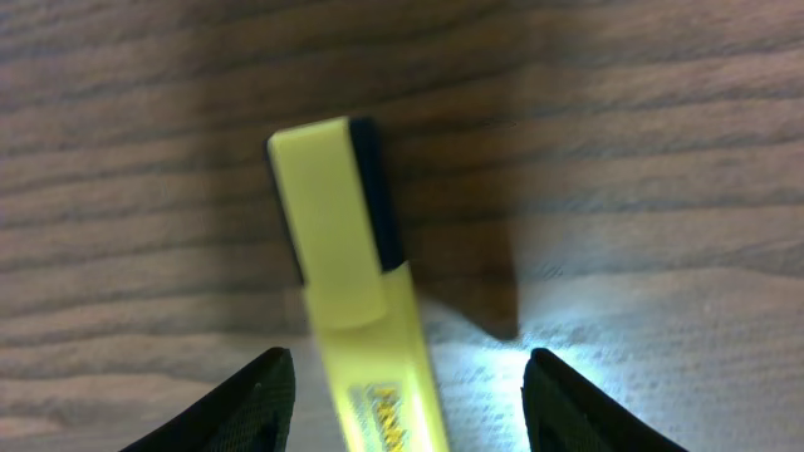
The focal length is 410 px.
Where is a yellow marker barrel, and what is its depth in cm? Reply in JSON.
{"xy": [322, 152], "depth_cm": 7.9}
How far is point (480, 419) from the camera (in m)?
0.112
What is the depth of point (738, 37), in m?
0.086
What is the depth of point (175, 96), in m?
0.095
